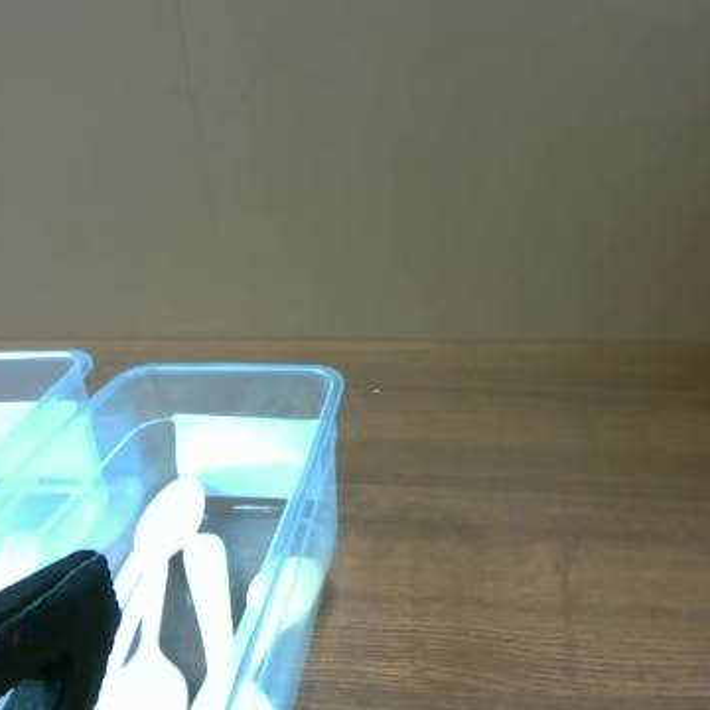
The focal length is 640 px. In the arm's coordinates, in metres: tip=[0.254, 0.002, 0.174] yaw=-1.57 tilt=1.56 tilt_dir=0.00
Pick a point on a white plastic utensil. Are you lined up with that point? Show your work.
White plastic utensil: pixel (204, 551)
Spot straight below the gripper: below the picture
Error right in the picture: about -0.122 m
Error up in the picture: about 0.196 m
Picture right, in the arm's axes = (cos(yaw), sin(yaw)) = (cos(-1.57), sin(-1.57)) = (0.001, -1.000)
Picture up, in the arm's axes = (-sin(yaw), cos(yaw)) = (1.000, 0.001)
Move = error right * picture right + error up * picture up = -0.122 * (0.001, -1.000) + 0.196 * (1.000, 0.001) = (0.196, 0.122) m
Target = tip + move = (0.254, 0.002) + (0.196, 0.122) = (0.450, 0.124) m
Distance to move = sqrt(0.196^2 + 0.122^2) = 0.231 m
Lined up (within 0.02 m)? 0.231 >= 0.02, so no
